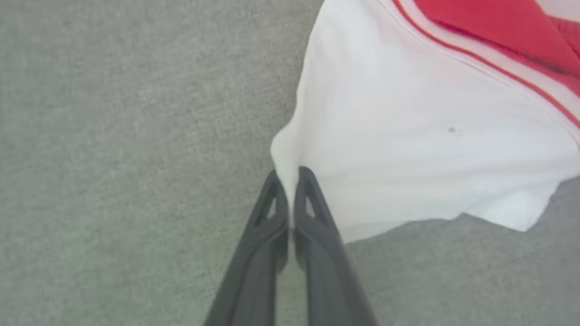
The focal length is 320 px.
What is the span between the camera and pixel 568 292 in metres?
0.147

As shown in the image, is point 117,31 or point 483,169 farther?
point 117,31

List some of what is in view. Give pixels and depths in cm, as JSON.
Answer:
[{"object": "garment", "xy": [432, 131], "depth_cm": 14.0}]

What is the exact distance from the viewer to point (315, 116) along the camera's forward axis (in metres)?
0.139

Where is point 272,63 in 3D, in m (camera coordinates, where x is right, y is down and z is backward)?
(-0.009, -0.050, -0.158)

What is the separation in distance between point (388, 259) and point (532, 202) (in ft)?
0.247

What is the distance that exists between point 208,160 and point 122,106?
5.2 centimetres

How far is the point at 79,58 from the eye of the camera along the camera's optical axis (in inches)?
6.39

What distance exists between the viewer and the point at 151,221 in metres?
0.149

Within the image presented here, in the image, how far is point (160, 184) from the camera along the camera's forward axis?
151 mm

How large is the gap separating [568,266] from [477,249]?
5.0 centimetres

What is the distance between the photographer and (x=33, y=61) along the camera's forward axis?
0.537ft

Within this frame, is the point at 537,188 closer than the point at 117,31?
Yes

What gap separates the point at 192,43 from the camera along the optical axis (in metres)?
0.161

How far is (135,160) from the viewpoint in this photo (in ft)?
0.502

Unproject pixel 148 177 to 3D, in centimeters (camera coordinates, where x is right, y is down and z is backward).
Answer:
(-6.8, 0.7, -15.2)

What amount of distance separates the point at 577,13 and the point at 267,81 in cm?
16.6
